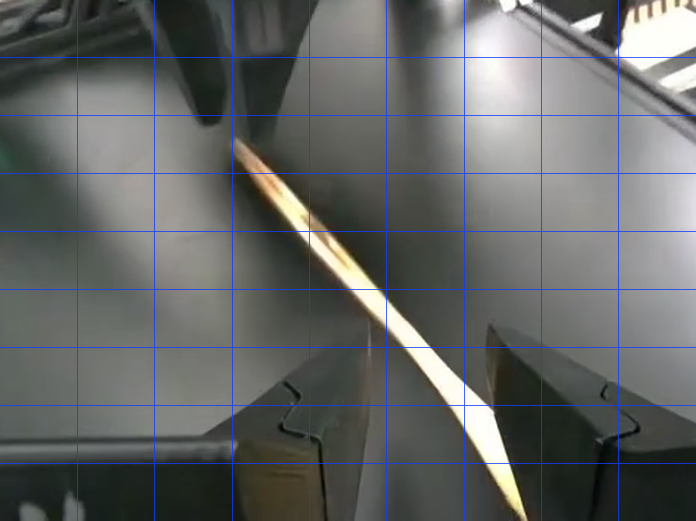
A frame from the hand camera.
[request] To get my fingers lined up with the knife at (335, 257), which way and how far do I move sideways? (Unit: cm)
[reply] 2.8cm left
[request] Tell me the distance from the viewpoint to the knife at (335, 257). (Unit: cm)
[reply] 17.6cm
